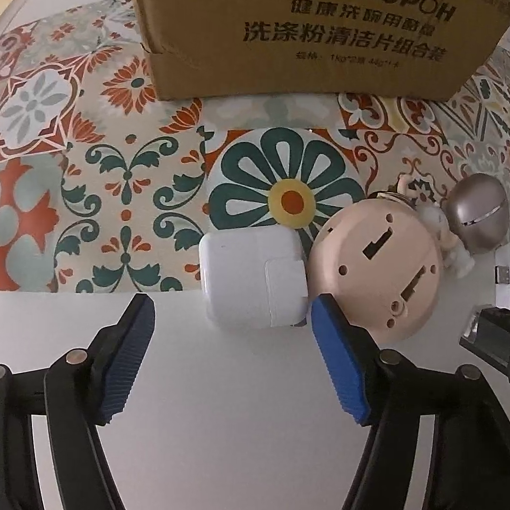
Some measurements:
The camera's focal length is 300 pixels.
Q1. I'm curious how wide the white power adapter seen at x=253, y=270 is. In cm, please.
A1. My estimate is 4.3cm.

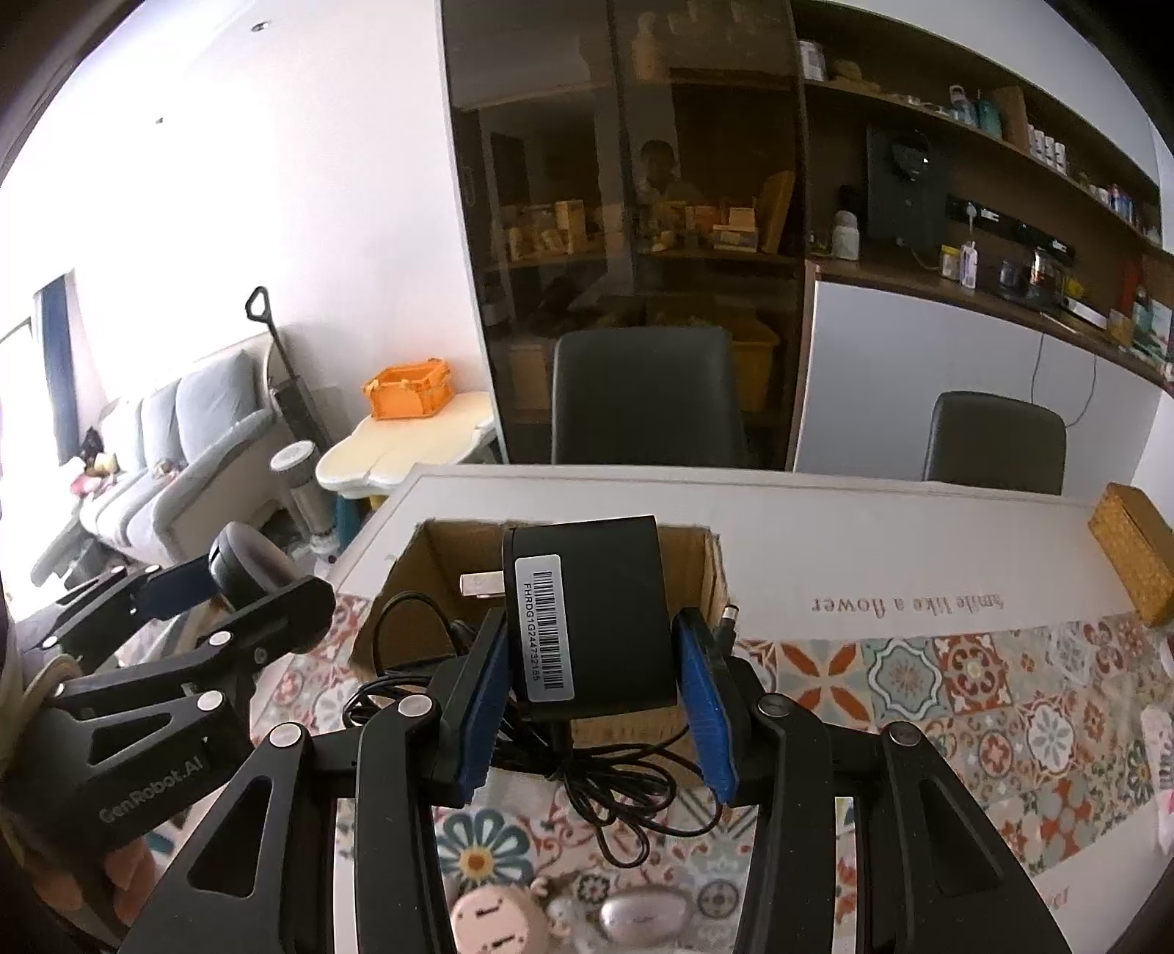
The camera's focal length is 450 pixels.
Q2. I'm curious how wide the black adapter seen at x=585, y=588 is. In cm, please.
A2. My estimate is 3.9cm.

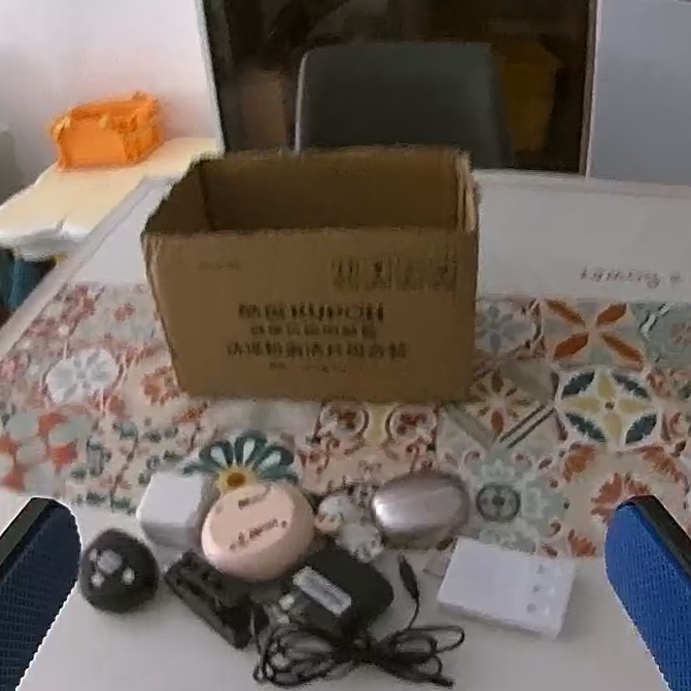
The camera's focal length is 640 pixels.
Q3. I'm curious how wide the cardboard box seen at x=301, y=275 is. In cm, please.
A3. My estimate is 22.6cm.

